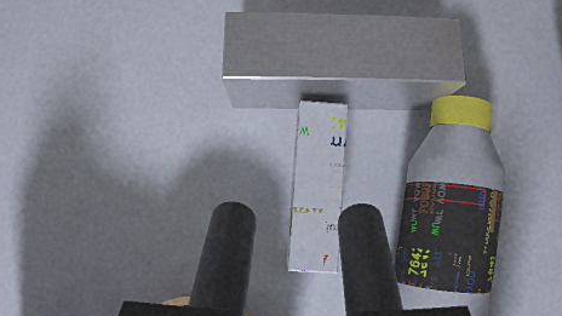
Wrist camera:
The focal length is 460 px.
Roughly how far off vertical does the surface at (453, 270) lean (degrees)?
79
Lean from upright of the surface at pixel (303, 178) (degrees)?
89
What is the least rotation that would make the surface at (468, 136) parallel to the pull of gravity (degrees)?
61
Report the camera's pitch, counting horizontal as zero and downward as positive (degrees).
83
